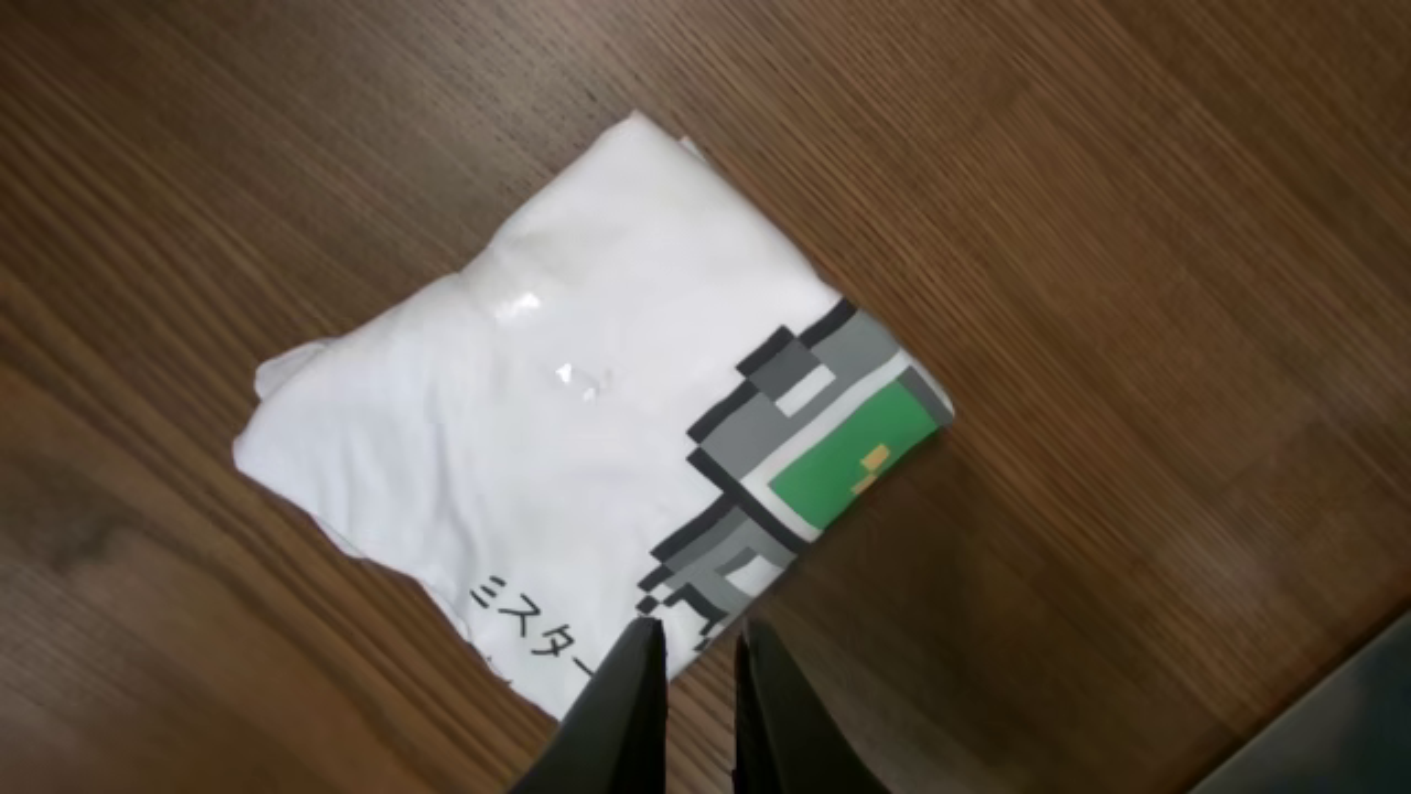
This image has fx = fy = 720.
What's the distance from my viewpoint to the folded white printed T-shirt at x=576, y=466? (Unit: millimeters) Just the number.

223

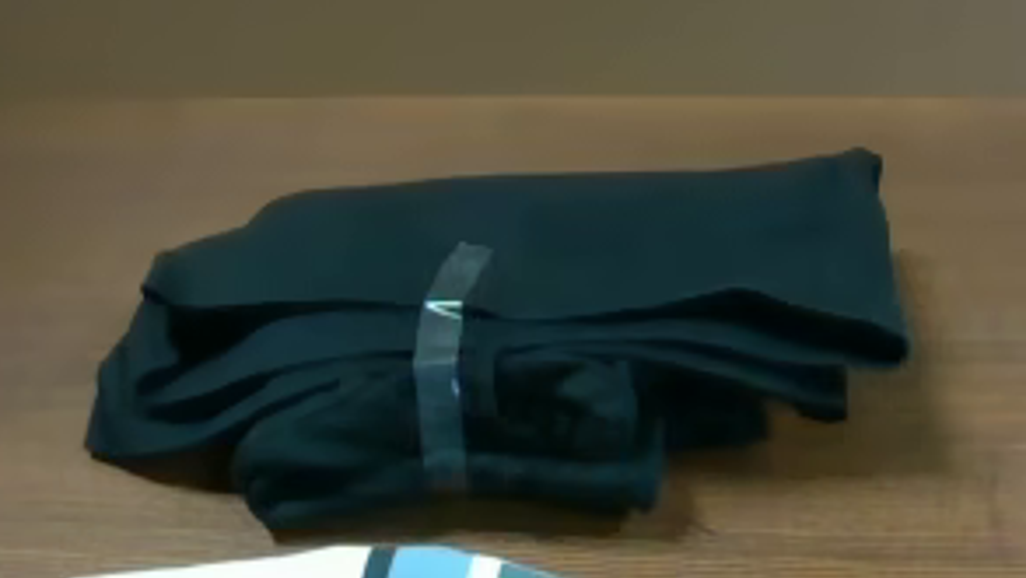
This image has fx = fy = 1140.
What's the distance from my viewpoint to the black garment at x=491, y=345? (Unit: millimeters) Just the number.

328

